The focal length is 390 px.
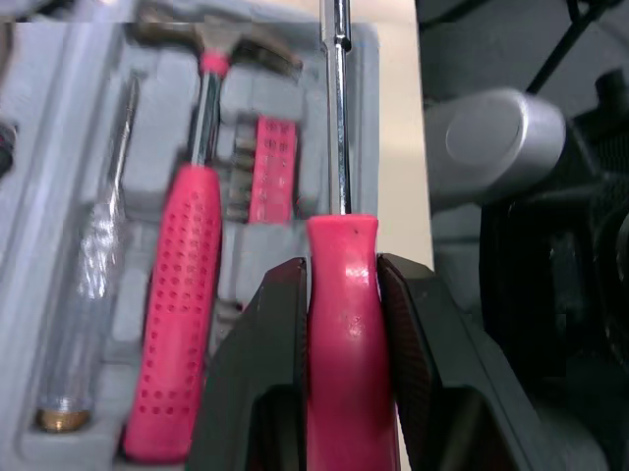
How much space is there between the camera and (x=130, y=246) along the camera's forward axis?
0.147 meters

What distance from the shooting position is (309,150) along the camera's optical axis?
17.0 centimetres

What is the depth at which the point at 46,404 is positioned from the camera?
0.128 m

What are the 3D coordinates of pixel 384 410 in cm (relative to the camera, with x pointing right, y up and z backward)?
(1.5, -3.6, -7.8)

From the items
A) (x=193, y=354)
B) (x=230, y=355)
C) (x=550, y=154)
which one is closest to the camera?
(x=230, y=355)

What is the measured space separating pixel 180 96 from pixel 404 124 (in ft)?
0.356

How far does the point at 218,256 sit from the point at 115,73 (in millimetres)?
87

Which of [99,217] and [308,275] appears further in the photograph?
[99,217]

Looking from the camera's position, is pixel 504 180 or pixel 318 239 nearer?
pixel 318 239

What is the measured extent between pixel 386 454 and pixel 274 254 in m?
0.089

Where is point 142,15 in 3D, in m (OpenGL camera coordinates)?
(-0.072, 0.096, -0.168)

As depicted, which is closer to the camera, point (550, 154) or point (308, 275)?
point (308, 275)

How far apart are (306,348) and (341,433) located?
19mm

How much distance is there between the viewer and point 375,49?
0.623 ft

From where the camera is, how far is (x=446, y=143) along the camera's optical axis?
32.0cm

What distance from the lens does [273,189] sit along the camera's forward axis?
0.160 meters

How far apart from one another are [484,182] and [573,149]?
0.071m

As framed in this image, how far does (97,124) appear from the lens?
15.2 cm

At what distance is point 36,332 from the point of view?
0.430ft

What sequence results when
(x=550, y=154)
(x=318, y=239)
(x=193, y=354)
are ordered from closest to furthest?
(x=318, y=239)
(x=193, y=354)
(x=550, y=154)

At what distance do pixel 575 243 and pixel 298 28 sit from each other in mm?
212

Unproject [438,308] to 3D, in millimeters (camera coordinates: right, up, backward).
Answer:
(23, -13, -69)

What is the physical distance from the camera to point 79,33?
0.529ft
